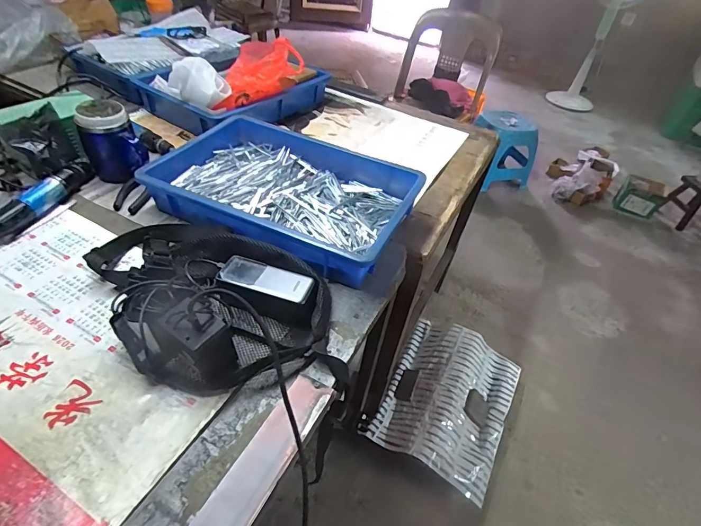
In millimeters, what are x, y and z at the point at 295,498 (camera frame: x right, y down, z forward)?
(-124, 535, 888)

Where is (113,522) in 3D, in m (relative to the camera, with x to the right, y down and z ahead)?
(-0.217, 0.237, 0.357)

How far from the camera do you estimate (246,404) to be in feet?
1.487

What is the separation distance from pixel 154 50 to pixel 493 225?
4.651 ft

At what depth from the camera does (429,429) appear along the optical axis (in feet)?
3.190

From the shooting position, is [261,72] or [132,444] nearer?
[132,444]

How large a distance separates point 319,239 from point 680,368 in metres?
1.349

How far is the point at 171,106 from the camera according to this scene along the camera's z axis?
95.4 cm

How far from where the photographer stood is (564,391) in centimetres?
120.0

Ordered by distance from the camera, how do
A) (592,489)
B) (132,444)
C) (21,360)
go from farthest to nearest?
(592,489), (21,360), (132,444)

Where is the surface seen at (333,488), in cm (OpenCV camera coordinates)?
(-4.1, 54.7, 95.1)

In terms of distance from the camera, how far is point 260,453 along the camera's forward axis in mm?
415

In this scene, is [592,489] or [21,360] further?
[592,489]

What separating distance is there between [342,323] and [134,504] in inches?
11.95

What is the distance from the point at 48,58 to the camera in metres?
1.110

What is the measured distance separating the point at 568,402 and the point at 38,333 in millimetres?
1295

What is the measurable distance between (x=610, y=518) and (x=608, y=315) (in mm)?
681

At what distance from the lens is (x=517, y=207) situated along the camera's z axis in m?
1.870

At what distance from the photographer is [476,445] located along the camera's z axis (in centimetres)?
99.5

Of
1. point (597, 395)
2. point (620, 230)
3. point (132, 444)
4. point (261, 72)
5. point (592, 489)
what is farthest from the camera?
point (620, 230)

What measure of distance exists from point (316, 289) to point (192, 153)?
40.7 cm

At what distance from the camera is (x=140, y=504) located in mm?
370

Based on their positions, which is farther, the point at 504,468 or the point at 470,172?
the point at 504,468
